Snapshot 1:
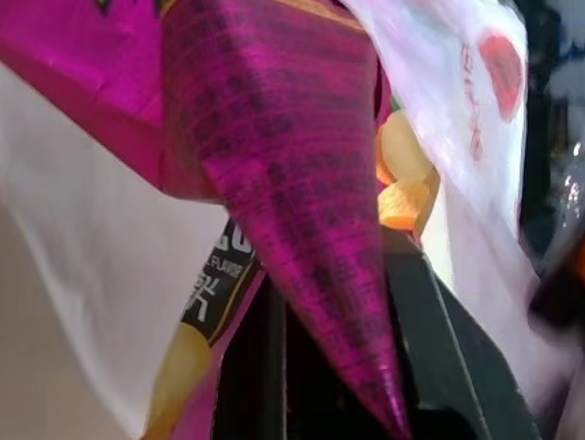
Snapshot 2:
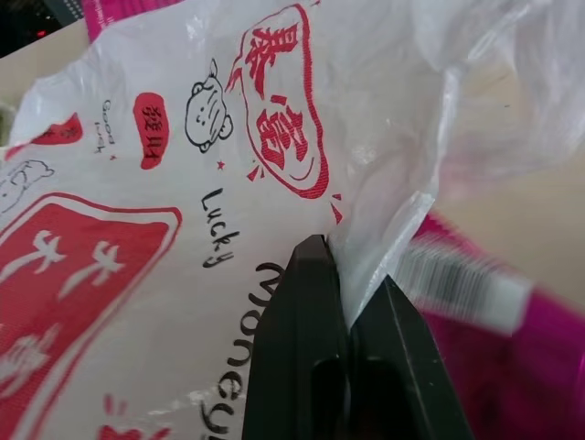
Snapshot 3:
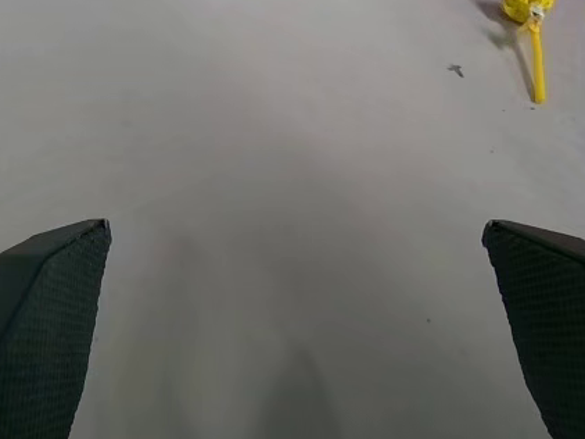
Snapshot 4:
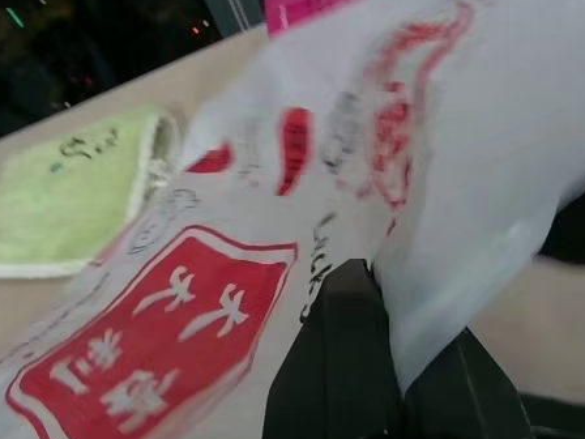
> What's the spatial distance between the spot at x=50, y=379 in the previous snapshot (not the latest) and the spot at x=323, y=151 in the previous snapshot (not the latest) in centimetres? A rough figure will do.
Straight line: 11 cm.
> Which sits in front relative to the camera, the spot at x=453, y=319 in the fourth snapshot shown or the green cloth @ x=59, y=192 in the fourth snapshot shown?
The nearer one is the spot at x=453, y=319 in the fourth snapshot shown.
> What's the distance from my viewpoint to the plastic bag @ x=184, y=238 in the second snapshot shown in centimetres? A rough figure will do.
13 cm or so.
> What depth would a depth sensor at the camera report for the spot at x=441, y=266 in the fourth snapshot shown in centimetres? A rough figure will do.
It's about 7 cm away.
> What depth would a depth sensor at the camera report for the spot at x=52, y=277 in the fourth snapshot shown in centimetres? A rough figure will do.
I'd say 35 cm.
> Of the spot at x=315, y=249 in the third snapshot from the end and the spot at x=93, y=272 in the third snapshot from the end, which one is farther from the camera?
That would be the spot at x=93, y=272 in the third snapshot from the end.
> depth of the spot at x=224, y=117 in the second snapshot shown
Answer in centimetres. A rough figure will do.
Roughly 14 cm.
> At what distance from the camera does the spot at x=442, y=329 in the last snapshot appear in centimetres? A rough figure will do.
6 cm from the camera.
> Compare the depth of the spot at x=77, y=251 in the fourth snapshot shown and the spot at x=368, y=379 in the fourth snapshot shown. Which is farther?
I think the spot at x=77, y=251 in the fourth snapshot shown.
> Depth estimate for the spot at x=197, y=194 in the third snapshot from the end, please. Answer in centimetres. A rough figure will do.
It's roughly 14 cm from the lens.
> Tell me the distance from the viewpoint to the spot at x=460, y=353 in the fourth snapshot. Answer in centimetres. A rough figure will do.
6 cm or so.
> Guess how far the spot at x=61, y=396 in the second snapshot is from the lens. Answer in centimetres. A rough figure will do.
I'd say 11 cm.
